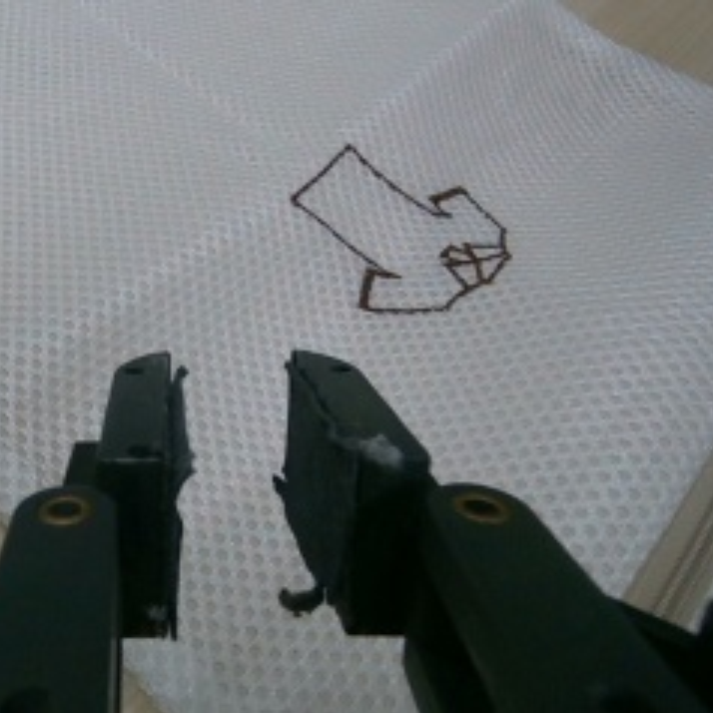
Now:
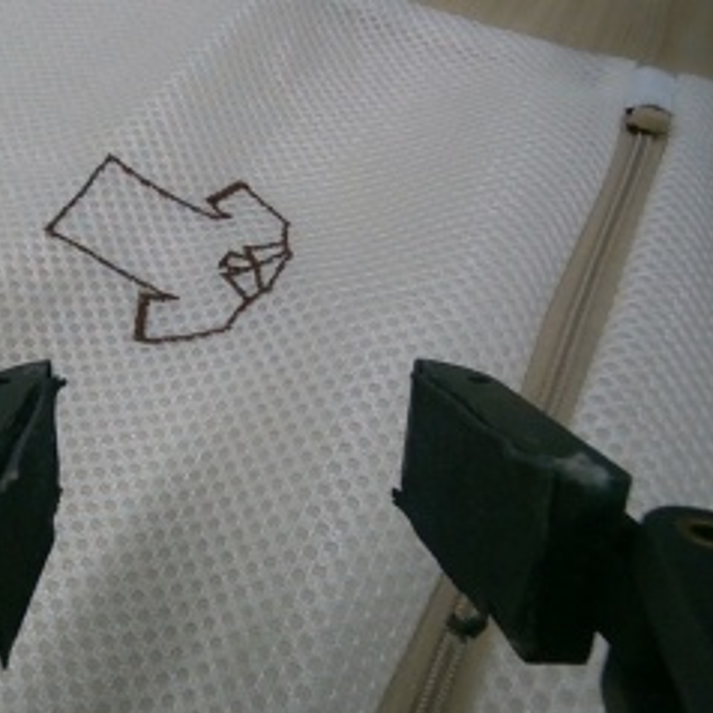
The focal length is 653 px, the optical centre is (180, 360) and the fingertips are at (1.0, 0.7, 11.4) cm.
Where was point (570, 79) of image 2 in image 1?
out of view
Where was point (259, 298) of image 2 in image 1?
[478, 287]
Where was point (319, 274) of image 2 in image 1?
[538, 275]
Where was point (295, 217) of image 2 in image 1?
[511, 225]
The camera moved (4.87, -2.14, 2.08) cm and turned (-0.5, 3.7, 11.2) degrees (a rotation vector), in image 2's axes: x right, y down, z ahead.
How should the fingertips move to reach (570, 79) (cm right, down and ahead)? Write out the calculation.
Match in image 1: out of view, so can't triangulate
Depth by eye ≈ 22.7 cm
Right of the camera ≈ 13.7 cm
Down from the camera ≈ -9.9 cm
Offset = (right, down, depth) - fingertips = (13.7, -9.9, 22.7) - (1.0, 0.7, 11.4) = (12.7, -10.6, 11.3) cm
Between the fingers? no
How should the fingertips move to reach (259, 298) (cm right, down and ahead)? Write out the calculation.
Match in image 1: (478, 287)
Lens distortion: small
With the camera's turn undone = (478, 287) rotated by (0.5, -3.7, -11.2) degrees = (409, 232)
Shift in x = 409 - 259 = 150 px
Pixels from centre = 409 - 180 = 229 px
Depth = (focal length × move right - pixels from centre × move ahead) / shift = (653 × 4.87 - 229 × 2.08) / 150 = (3180.11 - 476.32) / 150 = 2703.79 / 150 = 18.0 cm
Right of the camera = (x - centre x) × depth / focal length = (259 - 180) × 18.0 / 653 = 2.2 cm
Down from the camera = (y - centre y) × depth / focal length = (298 - 360) × 18.0 / 653 = -1.7 cm
Offset = (right, down, depth) - fingertips = (2.2, -1.7, 18.0) - (1.0, 0.7, 11.4) = (1.2, -2.4, 6.6) cm
Between the fingers? no
